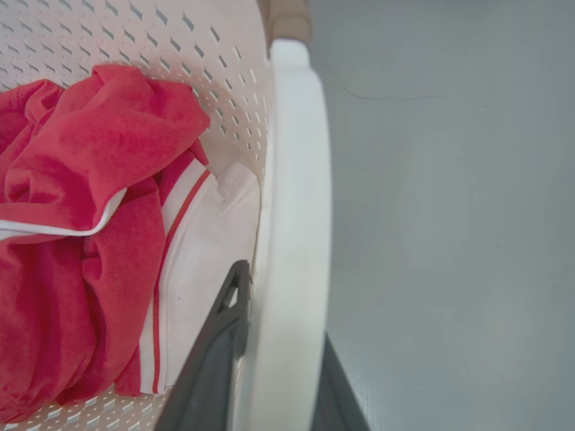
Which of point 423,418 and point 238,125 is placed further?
point 423,418

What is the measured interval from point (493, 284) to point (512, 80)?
14.7 centimetres

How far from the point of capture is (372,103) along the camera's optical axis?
233 millimetres

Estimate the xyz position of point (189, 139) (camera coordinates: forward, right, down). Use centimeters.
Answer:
(13.2, -4.4, -3.4)

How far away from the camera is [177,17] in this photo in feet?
0.361

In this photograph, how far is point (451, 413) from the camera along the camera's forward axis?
0.715 feet

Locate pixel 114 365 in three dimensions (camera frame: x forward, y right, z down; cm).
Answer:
(13.0, -7.9, 6.9)

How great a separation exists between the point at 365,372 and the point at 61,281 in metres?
0.204

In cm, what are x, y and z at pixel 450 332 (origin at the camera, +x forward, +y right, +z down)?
(22.2, 11.4, 8.2)

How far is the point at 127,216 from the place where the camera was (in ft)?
0.410

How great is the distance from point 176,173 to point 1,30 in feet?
0.347

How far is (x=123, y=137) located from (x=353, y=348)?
203 millimetres

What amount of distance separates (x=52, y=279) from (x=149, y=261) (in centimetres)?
3.9

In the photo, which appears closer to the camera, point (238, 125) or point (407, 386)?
point (238, 125)

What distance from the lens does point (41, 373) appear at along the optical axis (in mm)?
112

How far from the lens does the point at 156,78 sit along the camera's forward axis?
14.1 cm

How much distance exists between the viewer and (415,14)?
0.775 ft

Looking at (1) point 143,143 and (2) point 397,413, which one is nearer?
(1) point 143,143

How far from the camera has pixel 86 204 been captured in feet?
0.358

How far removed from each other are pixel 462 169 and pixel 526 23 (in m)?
0.120

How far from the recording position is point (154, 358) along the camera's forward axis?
5.39 inches
